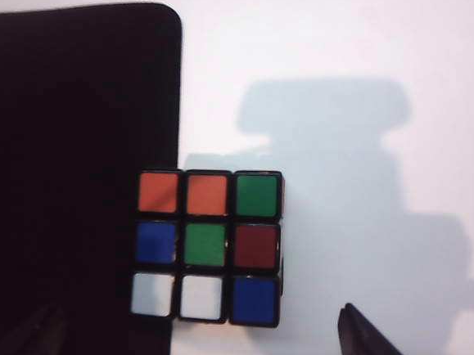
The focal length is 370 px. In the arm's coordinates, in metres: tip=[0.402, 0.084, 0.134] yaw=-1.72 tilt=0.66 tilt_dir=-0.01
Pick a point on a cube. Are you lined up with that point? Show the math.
Cube: pixel (201, 291)
Where the gripper would land if lowered straight down: (228, 283)
Offset right in the image ≈ -0.011 m
Offset up in the image ≈ -0.003 m
Image right, in the arm's axes = (cos(yaw), sin(yaw)) = (cos(-1.72), sin(-1.72)) = (-0.149, -0.989)
Image up, in the arm's axes = (-sin(yaw), cos(yaw)) = (0.989, -0.149)
Move = offset right * image right + offset up * image up = -0.011 * (-0.149, -0.989) + (-0.003) * (0.989, -0.149) = (-0.001, 0.011) m
Goal = tip + move = (0.402, 0.084) + (-0.001, 0.011) = (0.401, 0.095) m
Distance to move = sqrt((-0.001)^2 + 0.011^2) = 0.011 m
Lined up (within 0.02 m)? 0.011 < 0.02, so yes
